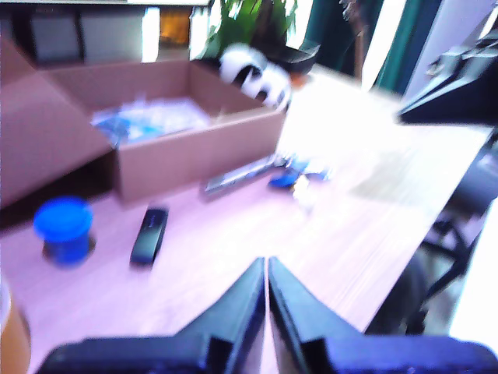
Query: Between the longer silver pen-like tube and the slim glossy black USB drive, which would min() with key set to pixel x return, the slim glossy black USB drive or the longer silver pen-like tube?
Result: the slim glossy black USB drive
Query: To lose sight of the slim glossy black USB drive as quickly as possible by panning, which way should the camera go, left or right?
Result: right
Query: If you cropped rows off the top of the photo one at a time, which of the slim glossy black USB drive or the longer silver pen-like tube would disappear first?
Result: the longer silver pen-like tube
